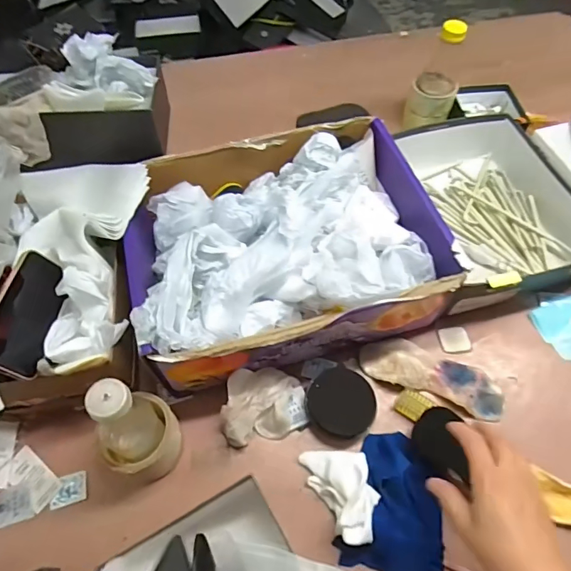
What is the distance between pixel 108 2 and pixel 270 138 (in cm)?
220.8

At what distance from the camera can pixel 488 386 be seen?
0.61 m

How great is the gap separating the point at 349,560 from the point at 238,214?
0.44 m

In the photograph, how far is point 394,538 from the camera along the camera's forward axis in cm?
51.5

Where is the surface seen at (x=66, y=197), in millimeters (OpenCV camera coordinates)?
(-328, -131, 670)

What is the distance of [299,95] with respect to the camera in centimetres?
101.4

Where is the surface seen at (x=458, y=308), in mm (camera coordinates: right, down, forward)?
(255, 34, 659)

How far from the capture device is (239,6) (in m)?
2.10

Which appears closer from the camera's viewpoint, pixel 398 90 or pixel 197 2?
pixel 398 90

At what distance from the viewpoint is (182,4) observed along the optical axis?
6.929ft

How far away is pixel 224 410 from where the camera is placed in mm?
567

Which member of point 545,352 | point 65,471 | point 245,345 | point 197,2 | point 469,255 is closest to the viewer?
point 245,345

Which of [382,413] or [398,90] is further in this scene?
[398,90]

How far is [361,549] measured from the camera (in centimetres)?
51.5

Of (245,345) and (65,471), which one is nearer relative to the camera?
(245,345)

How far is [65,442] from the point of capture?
1.917ft

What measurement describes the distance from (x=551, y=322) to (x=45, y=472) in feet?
2.41

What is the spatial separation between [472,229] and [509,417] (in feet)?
1.01

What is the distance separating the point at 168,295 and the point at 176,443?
186 mm

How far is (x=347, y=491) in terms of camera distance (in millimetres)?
522

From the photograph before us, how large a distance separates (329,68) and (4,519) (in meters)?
1.00

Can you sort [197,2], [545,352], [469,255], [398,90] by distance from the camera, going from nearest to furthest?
[545,352]
[469,255]
[398,90]
[197,2]

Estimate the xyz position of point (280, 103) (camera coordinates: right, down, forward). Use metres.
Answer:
(-0.012, -0.412, 1.013)
